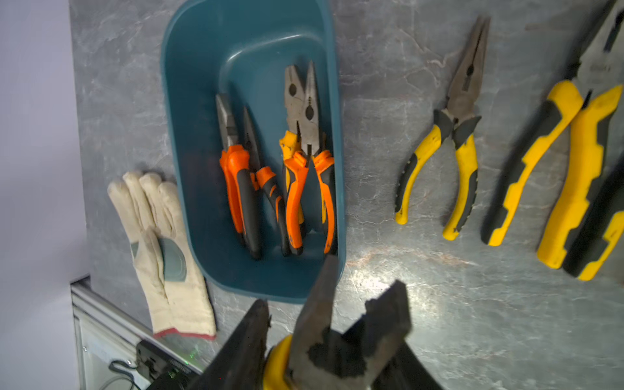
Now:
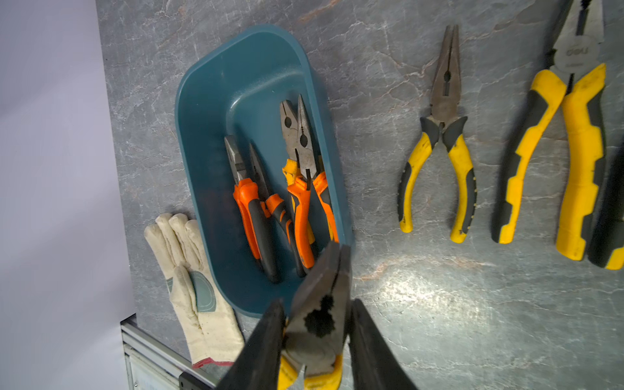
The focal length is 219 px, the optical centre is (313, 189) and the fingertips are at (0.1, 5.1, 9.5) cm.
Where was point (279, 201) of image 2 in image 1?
[271, 175]
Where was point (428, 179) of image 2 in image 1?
[429, 174]
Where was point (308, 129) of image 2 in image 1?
[317, 101]
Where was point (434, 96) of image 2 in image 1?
[453, 89]
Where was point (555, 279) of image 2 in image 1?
[529, 283]
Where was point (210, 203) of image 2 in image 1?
[192, 167]
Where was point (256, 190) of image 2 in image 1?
[247, 160]
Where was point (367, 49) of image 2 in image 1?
[390, 24]
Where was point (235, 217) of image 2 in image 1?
[219, 185]
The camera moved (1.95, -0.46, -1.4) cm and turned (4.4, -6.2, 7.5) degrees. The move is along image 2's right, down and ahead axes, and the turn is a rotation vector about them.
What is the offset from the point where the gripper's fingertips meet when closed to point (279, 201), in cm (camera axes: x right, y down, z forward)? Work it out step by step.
Same point in image 1: (271, 175)
Lens distortion: small
Corrected for the turn = (271, 175) rotated by (-4.4, 6.2, -7.5) degrees = (295, 196)
Disparity in x = 295 − 279 = 16 px
Pixels from centre = 295 − 313 = -18 px
Depth = (focal length × move right − pixels from centre × move ahead) ÷ disparity = (219 × 1.95 − (-18) × (-1.4)) ÷ 16 = (427.05 − 25.2) ÷ 16 = 401.85 ÷ 16 = 25.1 cm
Right of the camera = (x − centre x) × depth ÷ focal length = (279 − 313) × 25.1 ÷ 219 = -3.9 cm
Down from the camera = (y − centre y) × depth ÷ focal length = (201 − 189) × 25.1 ÷ 219 = 1.4 cm
From the fingertips = (right, down, depth) − fingertips = (-3.9, 1.4, 25.1) − (0.1, 5.1, 9.5) = (-4.0, -3.7, 15.6) cm
Between the fingers? no
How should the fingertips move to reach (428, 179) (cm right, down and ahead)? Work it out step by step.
Same point in image 1: (429, 174)
Lens distortion: small
Corrected for the turn = (429, 174) rotated by (-4.4, 6.2, -7.5) degrees = (458, 173)
Disparity in x = 458 − 428 = 30 px
Pixels from centre = 458 − 313 = 145 px
Depth = (focal length × move right − pixels from centre × move ahead) ÷ disparity = (219 × 1.95 − 145 × (-1.4)) ÷ 30 = (427.05 − (-203)) ÷ 30 = 630.05 ÷ 30 = 21.0 cm
Right of the camera = (x − centre x) × depth ÷ focal length = (428 − 313) × 21.0 ÷ 219 = 11.0 cm
Down from the camera = (y − centre y) × depth ÷ focal length = (179 − 189) × 21.0 ÷ 219 = -1.0 cm
From the fingertips = (right, down, depth) − fingertips = (11.0, -1.0, 21.0) − (0.1, 5.1, 9.5) = (10.9, -6.1, 11.5) cm
Between the fingers? no
